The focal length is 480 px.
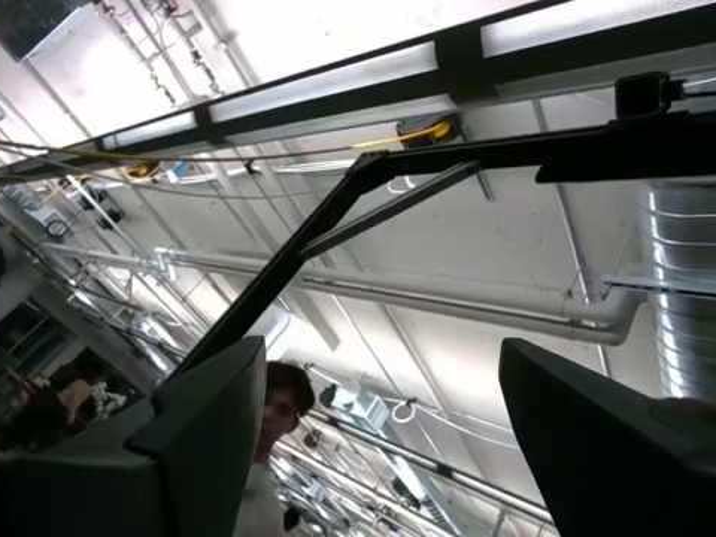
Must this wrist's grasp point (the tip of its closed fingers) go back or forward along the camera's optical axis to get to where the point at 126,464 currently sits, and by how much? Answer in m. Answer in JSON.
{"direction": "back", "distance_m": 0.057}

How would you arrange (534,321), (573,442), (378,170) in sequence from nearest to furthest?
(573,442) → (378,170) → (534,321)

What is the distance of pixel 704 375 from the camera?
6.515ft

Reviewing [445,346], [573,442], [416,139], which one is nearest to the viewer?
[573,442]

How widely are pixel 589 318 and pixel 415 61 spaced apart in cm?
169.9

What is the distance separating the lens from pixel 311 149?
300.3 centimetres

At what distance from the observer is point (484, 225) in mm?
2770

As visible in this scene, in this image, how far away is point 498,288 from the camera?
2935 mm

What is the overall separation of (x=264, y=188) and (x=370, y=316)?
133.0 centimetres

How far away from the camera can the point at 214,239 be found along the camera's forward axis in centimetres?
443.8

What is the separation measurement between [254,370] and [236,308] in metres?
0.598

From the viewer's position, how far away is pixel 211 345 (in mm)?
644

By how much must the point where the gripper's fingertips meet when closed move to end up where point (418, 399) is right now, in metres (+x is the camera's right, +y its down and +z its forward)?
(0.542, 1.169, 4.308)

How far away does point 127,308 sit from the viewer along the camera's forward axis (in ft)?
19.063

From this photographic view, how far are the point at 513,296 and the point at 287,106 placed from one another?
176.1cm

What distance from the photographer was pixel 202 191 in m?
3.999

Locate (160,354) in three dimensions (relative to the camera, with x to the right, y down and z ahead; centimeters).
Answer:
(-242.4, 105.0, 582.2)

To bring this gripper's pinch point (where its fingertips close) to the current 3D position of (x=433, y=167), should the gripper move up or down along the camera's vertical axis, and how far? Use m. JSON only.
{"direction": "up", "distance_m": 0.179}

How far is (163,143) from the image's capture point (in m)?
2.257

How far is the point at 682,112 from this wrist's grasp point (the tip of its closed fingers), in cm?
56.2

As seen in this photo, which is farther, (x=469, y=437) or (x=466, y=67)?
(x=469, y=437)

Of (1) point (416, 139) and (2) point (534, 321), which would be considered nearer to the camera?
(1) point (416, 139)

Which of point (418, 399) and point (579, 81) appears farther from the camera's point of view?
point (418, 399)

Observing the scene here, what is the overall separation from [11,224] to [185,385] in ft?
21.052

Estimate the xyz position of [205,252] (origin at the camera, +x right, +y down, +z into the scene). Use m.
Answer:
(-1.492, -0.154, 4.666)

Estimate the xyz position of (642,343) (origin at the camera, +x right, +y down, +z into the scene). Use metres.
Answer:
(1.517, 0.402, 2.614)

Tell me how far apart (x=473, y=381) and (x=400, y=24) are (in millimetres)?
2676
